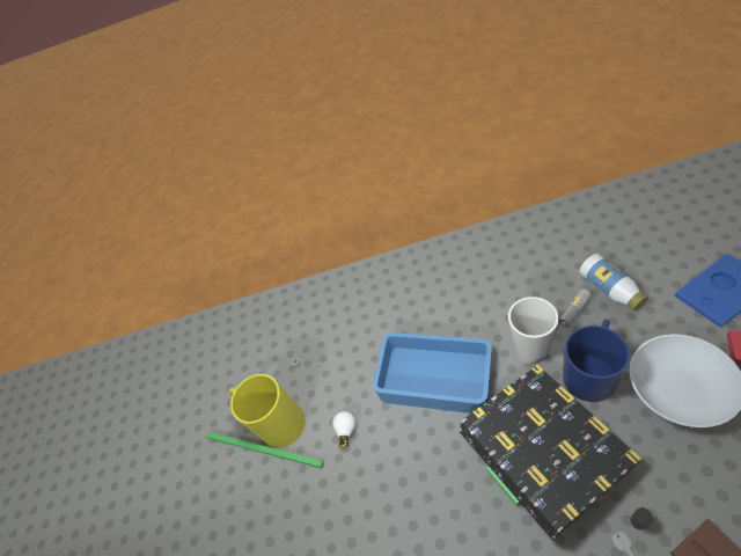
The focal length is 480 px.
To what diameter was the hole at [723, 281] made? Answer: 3.4 cm
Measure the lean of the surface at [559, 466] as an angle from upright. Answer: 81°
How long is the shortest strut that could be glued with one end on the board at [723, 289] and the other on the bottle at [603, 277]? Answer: 5.0 cm
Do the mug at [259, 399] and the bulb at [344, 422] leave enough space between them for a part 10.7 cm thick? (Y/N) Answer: N
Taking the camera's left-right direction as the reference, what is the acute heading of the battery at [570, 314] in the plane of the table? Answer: 48°
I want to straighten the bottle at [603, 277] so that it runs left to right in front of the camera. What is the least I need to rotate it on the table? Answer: 60°
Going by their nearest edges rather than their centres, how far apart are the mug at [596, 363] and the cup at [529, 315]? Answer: 2.0 cm
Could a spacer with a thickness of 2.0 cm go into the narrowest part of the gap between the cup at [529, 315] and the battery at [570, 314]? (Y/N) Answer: Y
